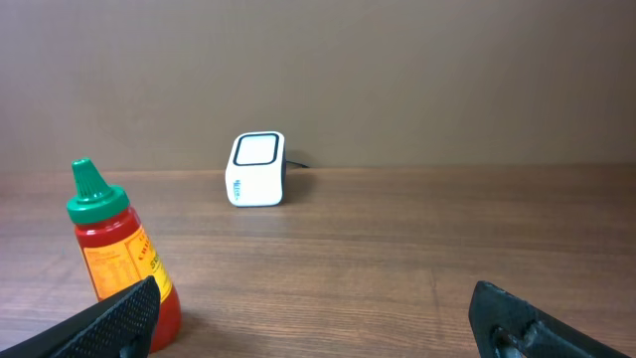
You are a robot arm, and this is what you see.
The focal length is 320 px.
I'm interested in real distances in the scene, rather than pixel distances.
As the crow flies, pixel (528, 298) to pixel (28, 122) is 0.931 m.
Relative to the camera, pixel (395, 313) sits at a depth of 0.310 m.
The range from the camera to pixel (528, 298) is 0.315 m.
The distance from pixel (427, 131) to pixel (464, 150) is 0.077 m.
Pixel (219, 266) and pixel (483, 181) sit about 0.436 m from each other.
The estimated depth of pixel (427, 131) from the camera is 0.577 m.
